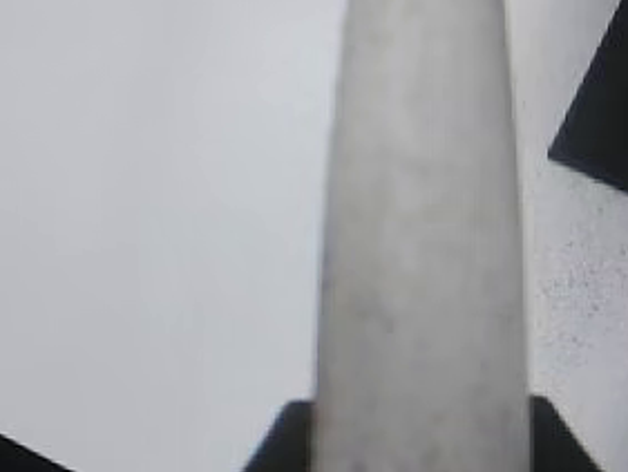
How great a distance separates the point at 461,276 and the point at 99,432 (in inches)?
11.85

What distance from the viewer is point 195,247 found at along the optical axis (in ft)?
1.174

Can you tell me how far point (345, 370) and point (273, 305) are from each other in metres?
0.264

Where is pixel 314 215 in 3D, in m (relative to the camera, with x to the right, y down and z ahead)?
(0.000, -0.006, 0.348)

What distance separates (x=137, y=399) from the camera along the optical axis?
1.202ft

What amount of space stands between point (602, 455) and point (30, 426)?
188 mm

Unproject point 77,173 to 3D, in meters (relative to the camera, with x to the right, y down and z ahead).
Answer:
(-0.076, -0.020, 0.366)

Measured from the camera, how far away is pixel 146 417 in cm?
36.6

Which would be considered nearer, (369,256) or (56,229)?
(369,256)

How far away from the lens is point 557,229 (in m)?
0.328

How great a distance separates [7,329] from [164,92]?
95 millimetres

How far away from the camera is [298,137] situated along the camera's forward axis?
13.67 inches

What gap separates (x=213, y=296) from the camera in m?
0.357

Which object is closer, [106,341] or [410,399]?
[410,399]

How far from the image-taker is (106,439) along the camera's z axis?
37.0 centimetres

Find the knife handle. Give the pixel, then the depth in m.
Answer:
(416, 189), 0.088 m

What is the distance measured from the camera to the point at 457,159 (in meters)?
0.088
